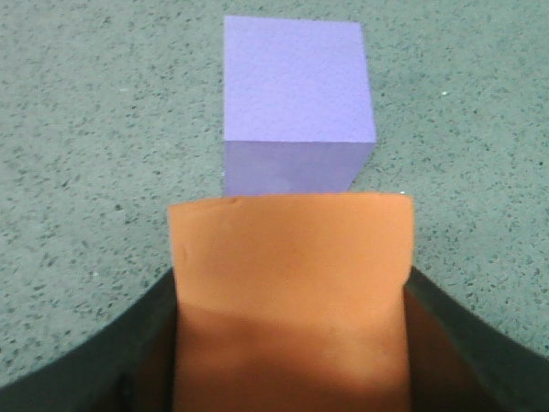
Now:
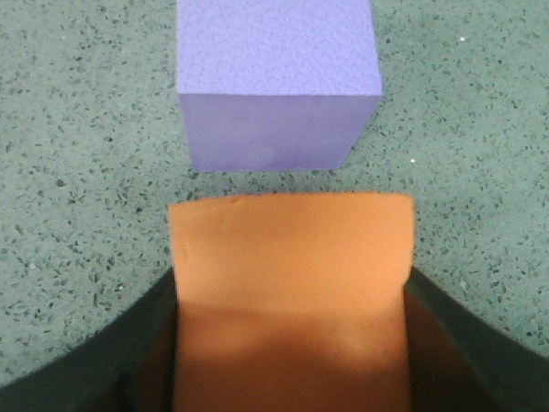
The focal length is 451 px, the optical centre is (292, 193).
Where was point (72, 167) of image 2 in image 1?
[127, 195]
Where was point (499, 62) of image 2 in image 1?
[475, 112]
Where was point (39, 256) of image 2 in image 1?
[100, 265]
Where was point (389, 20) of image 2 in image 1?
[384, 78]
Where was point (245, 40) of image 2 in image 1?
[274, 101]
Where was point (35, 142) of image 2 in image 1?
[98, 174]
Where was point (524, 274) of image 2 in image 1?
[494, 287]
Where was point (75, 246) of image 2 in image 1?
[130, 258]
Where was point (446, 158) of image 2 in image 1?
[430, 191]
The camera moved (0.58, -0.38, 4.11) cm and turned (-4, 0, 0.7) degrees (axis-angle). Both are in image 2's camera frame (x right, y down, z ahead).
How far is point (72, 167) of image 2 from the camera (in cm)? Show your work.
In image 1: (127, 195)
Lens distortion: small
With the camera's turn undone = (127, 195) rotated by (4, 0, -0.7) degrees = (127, 165)
Disparity in x = 127 - 72 = 55 px
Pixels from centre = 127 - 292 = -165 px
Depth = (focal length * move right - pixels from centre * move ahead) / disparity = (451 * 0.58 - (-165) * 4.11) / 55 = (261.58 - (-678.15)) / 55 = 939.73 / 55 = 17.1 cm
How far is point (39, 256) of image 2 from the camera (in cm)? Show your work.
In image 1: (100, 265)
Lens distortion: small
With the camera's turn undone = (100, 265) rotated by (4, 0, -0.7) degrees = (102, 235)
Disparity in x = 102 - 39 = 63 px
Pixels from centre = 102 - 292 = -190 px
Depth = (focal length * move right - pixels from centre * move ahead) / disparity = (451 * 0.58 - (-190) * 4.11) / 63 = (261.58 - (-780.9)) / 63 = 1042.48 / 63 = 16.5 cm
